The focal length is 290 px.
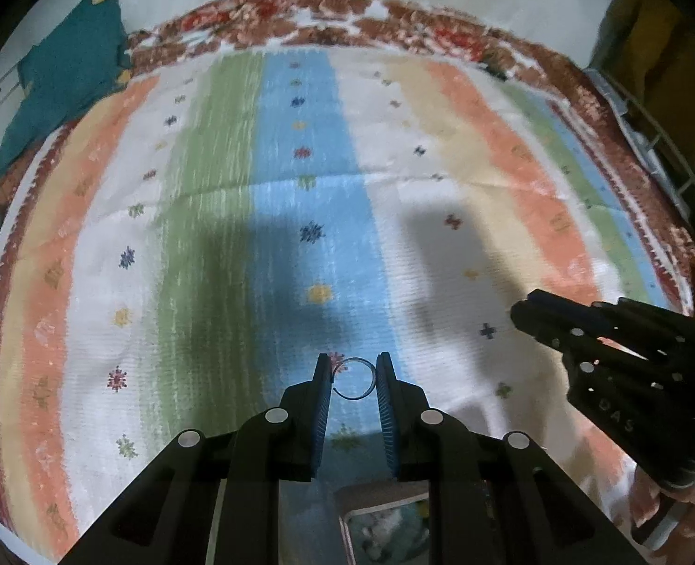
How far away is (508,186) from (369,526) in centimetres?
40.1

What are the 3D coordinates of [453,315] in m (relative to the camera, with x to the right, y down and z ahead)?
(0.093, 0.028, 0.238)

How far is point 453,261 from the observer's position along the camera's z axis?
0.851 ft

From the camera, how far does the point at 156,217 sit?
0.791 feet

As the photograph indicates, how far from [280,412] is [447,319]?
0.631 feet

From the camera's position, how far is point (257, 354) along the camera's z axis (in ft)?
0.674

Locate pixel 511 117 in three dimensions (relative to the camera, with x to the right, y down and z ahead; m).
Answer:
(0.314, -0.323, 0.422)

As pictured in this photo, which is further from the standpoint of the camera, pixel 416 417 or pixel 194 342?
pixel 194 342

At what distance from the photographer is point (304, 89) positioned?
0.358 metres

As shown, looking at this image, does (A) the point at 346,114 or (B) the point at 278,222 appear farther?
(A) the point at 346,114

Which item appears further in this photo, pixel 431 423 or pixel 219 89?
pixel 219 89

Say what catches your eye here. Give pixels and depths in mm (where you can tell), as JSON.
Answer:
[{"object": "thin silver ring", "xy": [354, 378]}, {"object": "striped bedspread", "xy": [442, 228], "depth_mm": 272}]

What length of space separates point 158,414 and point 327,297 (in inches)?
6.72

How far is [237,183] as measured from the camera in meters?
0.271

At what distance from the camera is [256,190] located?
26.9cm

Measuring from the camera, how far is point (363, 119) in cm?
33.7

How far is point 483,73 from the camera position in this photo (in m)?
0.502

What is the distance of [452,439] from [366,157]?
0.995 feet
